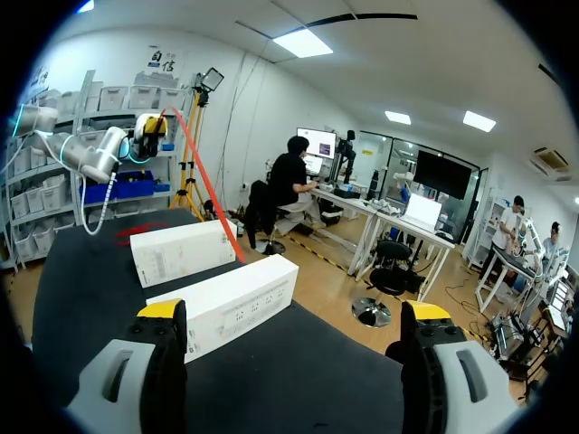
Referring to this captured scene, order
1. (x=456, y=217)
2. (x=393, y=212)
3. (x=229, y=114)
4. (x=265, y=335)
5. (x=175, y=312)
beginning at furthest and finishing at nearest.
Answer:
1. (x=456, y=217)
2. (x=229, y=114)
3. (x=393, y=212)
4. (x=265, y=335)
5. (x=175, y=312)

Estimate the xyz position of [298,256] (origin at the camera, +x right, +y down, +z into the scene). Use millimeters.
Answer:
(44, 400, 2145)

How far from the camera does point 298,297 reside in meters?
1.493

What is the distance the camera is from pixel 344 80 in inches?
105.42

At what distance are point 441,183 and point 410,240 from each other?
1591mm

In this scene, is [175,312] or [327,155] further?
[327,155]

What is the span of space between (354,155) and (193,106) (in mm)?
2693

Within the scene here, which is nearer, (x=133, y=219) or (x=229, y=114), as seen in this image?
(x=133, y=219)

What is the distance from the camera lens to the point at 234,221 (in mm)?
2323

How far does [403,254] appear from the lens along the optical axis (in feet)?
4.587

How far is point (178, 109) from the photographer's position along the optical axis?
4.643 feet

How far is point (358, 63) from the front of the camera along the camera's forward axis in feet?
6.286

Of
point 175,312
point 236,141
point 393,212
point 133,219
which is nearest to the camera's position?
point 175,312

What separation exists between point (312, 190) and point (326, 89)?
2.864 meters

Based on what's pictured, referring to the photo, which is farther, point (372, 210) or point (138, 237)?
point (372, 210)

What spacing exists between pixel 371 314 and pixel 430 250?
226.4cm

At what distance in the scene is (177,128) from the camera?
1751 mm

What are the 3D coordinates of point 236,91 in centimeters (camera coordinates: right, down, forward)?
(-84.4, -189.5, 223.7)

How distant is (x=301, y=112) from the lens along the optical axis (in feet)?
11.229

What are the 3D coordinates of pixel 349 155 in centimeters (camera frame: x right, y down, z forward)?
(97.0, -114.1, 311.3)

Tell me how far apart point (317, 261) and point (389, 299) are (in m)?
0.908

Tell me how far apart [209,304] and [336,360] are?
0.810ft

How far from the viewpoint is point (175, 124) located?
67.70 inches
